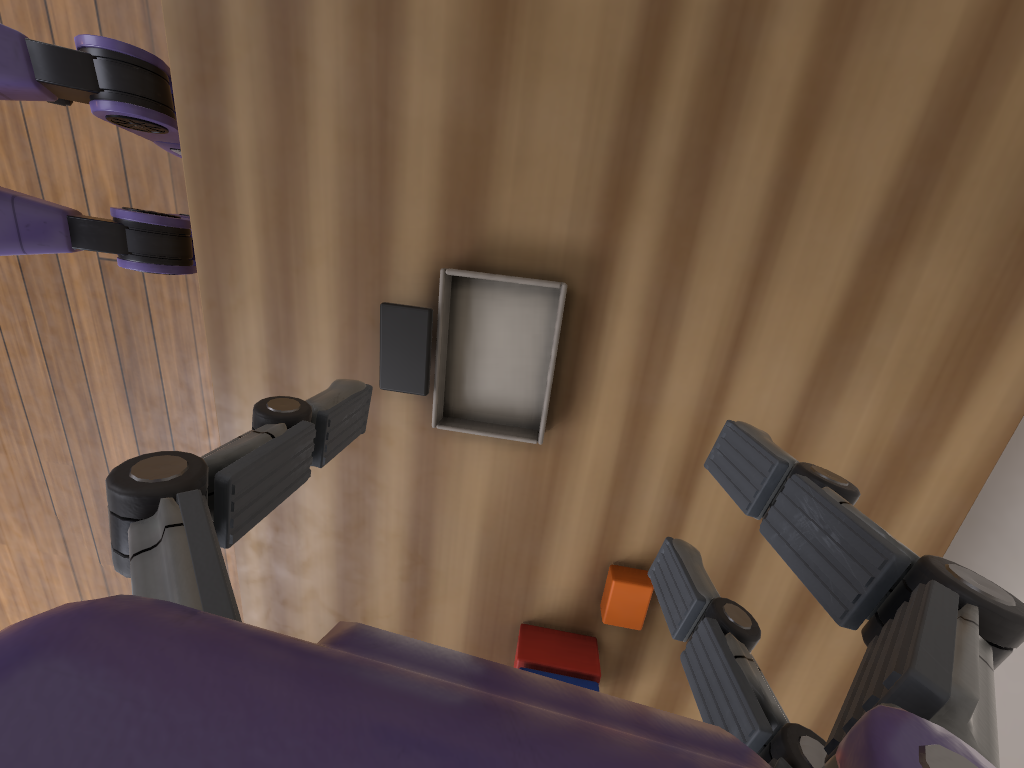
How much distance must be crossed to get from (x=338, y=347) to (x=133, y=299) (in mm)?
1400

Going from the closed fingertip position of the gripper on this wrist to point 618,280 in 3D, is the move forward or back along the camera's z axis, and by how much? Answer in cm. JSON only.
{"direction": "forward", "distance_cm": 6.6}

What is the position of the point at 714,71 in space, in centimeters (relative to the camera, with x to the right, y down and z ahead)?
(9.8, -15.1, 17.9)

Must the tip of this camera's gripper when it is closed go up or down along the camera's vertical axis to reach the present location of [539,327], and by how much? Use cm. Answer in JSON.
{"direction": "up", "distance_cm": 6.2}

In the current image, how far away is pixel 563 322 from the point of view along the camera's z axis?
8.69 inches

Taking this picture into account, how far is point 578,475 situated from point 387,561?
166 mm

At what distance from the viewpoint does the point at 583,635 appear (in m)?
0.29

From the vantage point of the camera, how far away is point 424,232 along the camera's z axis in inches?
8.45

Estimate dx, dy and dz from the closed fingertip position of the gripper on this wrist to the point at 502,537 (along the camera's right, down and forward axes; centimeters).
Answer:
(-1.3, 8.4, 12.5)

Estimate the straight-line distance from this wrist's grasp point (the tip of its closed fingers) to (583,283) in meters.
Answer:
0.12

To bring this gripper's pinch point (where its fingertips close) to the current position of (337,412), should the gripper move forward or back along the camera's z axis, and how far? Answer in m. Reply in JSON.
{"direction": "back", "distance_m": 0.026}

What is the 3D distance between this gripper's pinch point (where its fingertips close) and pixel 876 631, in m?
0.10

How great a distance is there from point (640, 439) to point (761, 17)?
0.714 ft

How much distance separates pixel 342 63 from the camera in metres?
0.20

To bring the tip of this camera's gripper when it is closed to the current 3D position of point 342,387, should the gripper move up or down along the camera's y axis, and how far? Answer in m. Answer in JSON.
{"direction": "up", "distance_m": 0.027}

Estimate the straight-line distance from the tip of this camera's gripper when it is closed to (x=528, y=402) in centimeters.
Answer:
9.2

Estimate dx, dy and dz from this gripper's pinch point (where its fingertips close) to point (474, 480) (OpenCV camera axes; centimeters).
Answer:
(-3.2, 4.0, 11.4)

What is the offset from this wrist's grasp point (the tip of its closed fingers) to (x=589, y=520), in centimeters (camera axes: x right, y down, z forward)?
(4.8, 6.7, 11.3)

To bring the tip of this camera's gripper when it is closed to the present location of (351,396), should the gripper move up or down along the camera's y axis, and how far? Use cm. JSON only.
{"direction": "up", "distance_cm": 2.4}

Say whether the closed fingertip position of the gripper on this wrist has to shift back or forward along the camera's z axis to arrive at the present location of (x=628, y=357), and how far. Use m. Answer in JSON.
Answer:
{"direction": "forward", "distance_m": 0.078}
